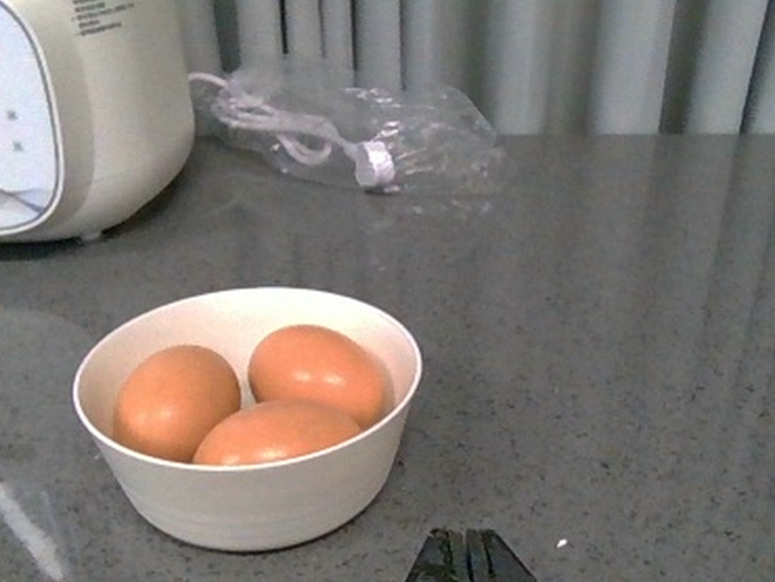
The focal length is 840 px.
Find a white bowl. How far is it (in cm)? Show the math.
Pixel: (281, 503)
Endpoints: (82, 418), (405, 418)
Apparent span = 405 - 82 = 323 px
Actual span ≈ 10.3 cm
Distance = focal length · actual span / apparent span = 840 · 10.3 / 323 = 26.8 cm
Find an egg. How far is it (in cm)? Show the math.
Pixel: (319, 365)
Endpoints: (251, 353), (387, 389)
Apparent span = √((387 - 251)² + (389 - 353)²) = 141 px
Actual span ≈ 5.3 cm
Distance = focal length · actual span / apparent span = 840 · 5.3 / 141 = 31.6 cm
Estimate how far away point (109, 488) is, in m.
0.300
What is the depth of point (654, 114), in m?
0.704
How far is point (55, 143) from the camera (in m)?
0.425
